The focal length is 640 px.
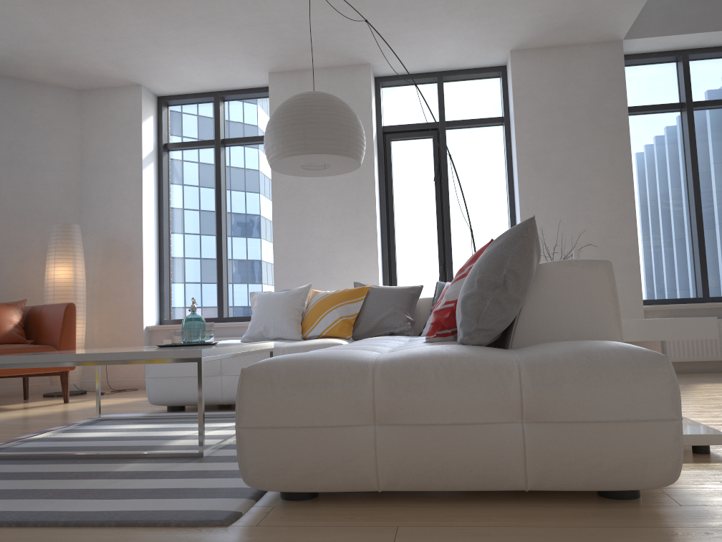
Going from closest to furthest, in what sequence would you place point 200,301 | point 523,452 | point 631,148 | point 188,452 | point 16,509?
point 523,452, point 16,509, point 188,452, point 631,148, point 200,301

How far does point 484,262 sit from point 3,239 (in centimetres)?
526

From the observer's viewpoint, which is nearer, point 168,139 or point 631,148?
point 631,148

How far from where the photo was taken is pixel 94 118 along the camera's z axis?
6.38 metres

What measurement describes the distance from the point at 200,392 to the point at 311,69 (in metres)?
4.29

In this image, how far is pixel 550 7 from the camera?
508 cm

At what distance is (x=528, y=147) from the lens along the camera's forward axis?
5772 mm

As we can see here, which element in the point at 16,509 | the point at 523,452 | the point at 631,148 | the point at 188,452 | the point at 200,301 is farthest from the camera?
the point at 200,301

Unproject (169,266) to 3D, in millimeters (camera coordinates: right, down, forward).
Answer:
(-2000, -49, 6635)

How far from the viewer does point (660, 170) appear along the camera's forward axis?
605 cm

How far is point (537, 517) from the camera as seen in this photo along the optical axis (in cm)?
166

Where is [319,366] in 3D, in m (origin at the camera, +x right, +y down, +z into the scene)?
(-0.12, 0.28, 1.87)

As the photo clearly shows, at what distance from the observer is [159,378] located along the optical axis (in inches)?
163

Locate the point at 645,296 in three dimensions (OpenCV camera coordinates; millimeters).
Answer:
(2680, 239, 5973)

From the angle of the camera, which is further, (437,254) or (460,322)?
(437,254)

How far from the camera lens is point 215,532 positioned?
5.38ft

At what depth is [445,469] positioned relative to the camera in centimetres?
177

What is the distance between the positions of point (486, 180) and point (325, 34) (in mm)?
2093

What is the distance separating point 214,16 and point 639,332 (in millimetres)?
4125

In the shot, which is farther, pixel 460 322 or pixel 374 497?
pixel 460 322

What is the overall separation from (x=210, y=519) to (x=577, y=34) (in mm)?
5290

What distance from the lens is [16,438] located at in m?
3.26

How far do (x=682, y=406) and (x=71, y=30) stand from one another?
17.1 ft
